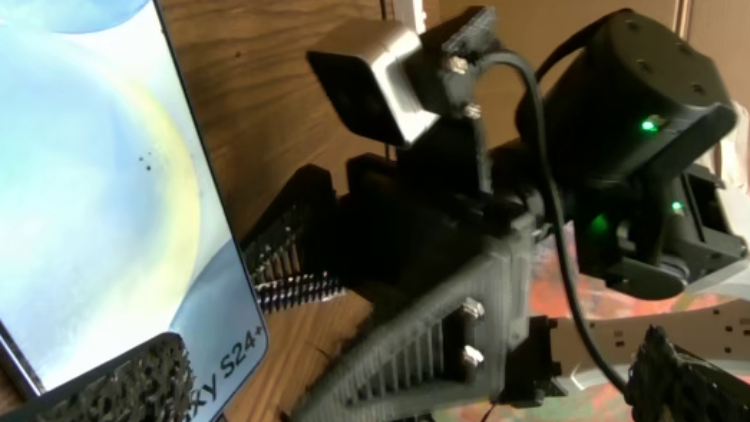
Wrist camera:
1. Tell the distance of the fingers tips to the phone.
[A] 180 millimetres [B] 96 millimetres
B
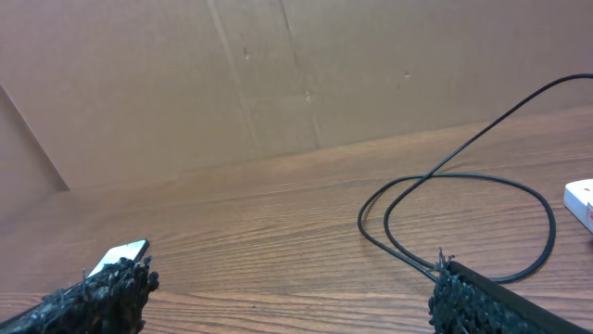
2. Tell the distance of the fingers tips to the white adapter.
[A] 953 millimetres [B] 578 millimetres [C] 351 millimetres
C
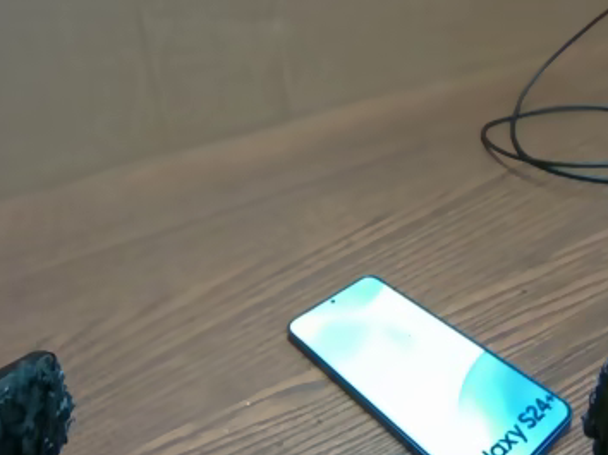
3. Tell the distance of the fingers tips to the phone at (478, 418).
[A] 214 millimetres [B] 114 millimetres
A
